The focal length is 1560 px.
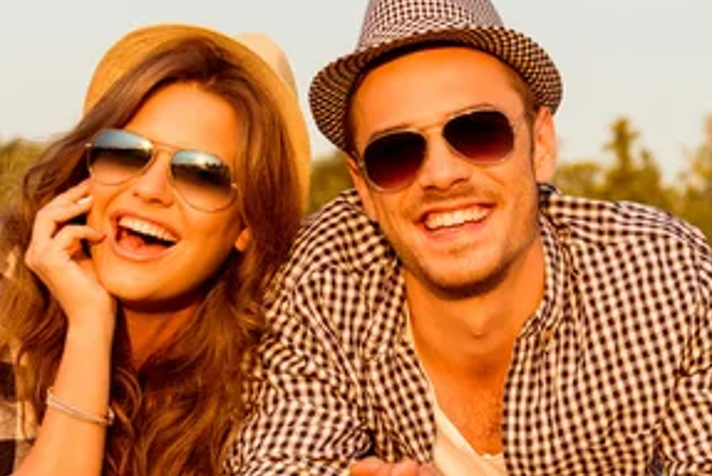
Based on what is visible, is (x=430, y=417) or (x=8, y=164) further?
(x=8, y=164)

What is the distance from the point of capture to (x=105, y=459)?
6.26m

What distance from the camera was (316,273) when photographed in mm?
5961

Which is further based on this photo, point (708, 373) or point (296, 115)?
point (296, 115)

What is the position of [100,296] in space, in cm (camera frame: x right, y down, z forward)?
(-92, 21, 581)

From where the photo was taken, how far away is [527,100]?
5677 millimetres

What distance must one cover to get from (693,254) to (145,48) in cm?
242

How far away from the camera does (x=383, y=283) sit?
5864 mm

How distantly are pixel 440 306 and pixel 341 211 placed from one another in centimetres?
81

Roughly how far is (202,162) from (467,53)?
117 cm

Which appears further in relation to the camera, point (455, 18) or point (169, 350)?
point (169, 350)

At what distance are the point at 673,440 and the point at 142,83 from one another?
8.02ft

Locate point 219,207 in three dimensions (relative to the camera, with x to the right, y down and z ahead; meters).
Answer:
(-0.52, -0.12, 6.08)

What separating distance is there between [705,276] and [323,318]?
143 cm

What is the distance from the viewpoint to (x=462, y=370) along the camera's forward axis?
573 centimetres

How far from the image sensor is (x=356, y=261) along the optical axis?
5.96 m

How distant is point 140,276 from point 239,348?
1.59ft

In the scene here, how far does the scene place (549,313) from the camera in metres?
5.58

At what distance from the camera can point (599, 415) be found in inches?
218

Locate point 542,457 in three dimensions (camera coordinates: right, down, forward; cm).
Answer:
(67, 79, 563)

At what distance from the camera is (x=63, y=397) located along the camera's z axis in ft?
18.7
